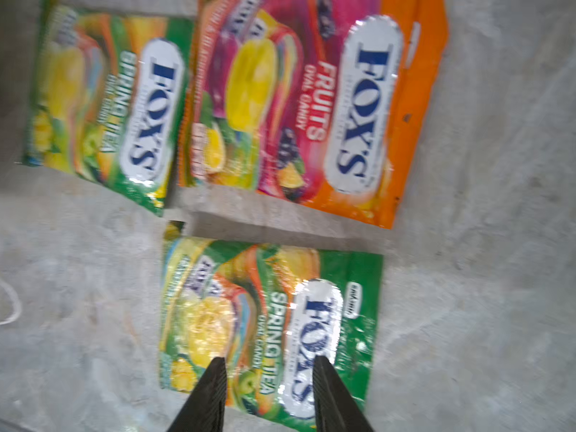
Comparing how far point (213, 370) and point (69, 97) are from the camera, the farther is point (69, 97).
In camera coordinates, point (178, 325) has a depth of 171 millimeters.
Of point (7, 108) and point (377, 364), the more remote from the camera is point (7, 108).
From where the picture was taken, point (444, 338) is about 176 millimeters away.
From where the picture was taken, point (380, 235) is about 184 millimeters away.
